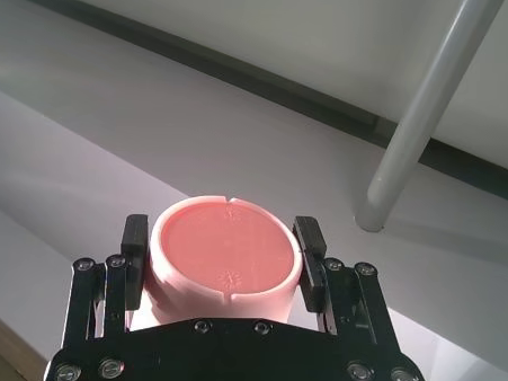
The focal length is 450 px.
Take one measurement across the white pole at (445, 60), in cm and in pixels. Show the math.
Actual size: about 4.2 cm
Endpoints: (435, 55), (465, 70)
Apparent size = sqrt((465 - 435)^2 + (70 - 55)^2) = 34 px
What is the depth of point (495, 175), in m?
0.887
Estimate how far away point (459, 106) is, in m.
0.781
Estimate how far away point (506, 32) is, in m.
0.678
